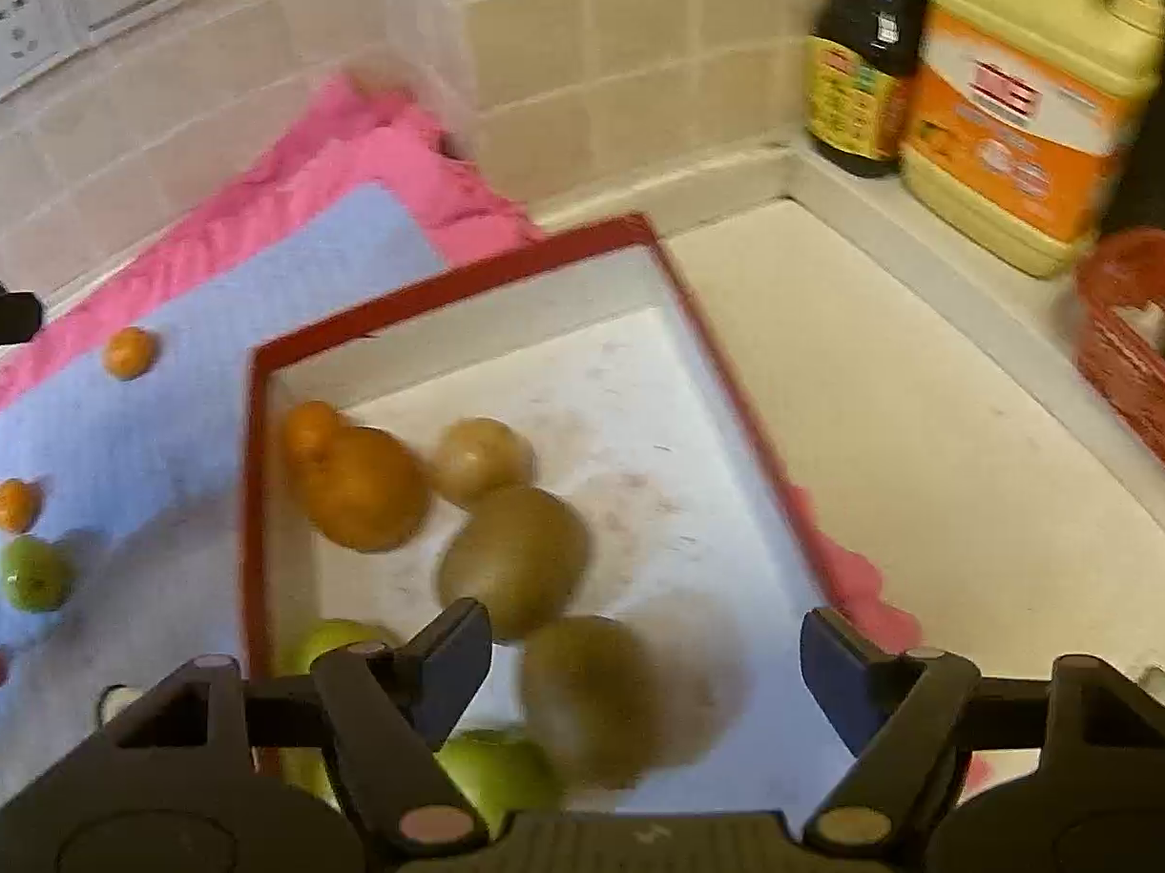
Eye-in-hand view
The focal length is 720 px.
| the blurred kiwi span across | 0.049 m |
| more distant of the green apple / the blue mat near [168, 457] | the blue mat |
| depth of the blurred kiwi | 0.237 m |
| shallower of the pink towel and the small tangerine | the small tangerine |
